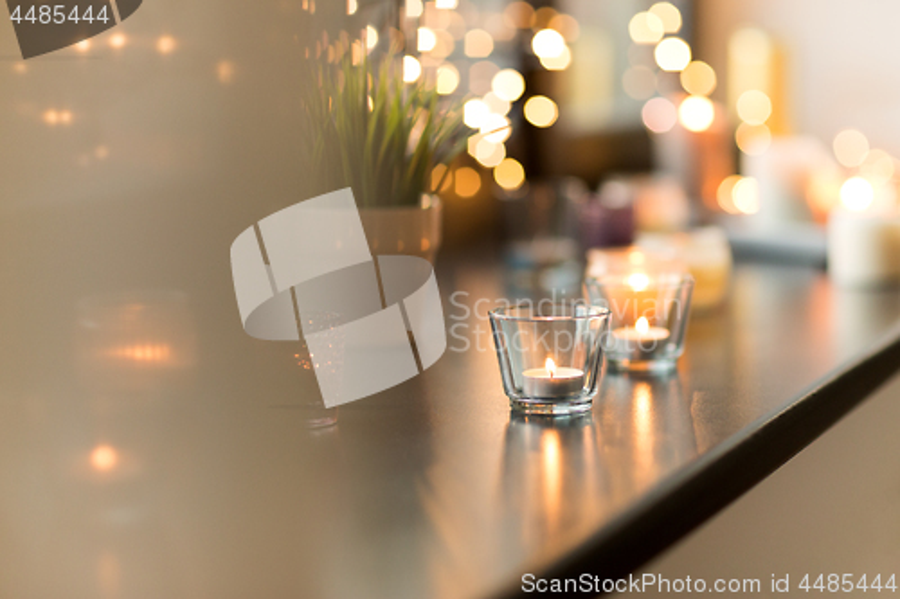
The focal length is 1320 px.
Operator: Note to self: check how much farther the lit candle in glass at 643,317 is from the camera than the clear glass candle holder at 549,355.
Robot: 12.8 centimeters.
Operator: Depth of the tea light candle at 553,382 from the viewer?
Robot: 84.2 centimeters.
Operator: How much distance separates the camera from the spot at 848,452?
Robot: 93.3 centimeters.
Operator: For this image, determine the depth of the spot at 647,292.
Robot: 97.2 centimeters.
Operator: How far apart are the tea light candle at 553,382 and the clear glass candle holder at 549,355 in real space, point to point?
Robot: 1.7 centimeters.
Operator: Find out if the spot at 157,367 is farther than 200 centimeters from the camera
Robot: Nope.
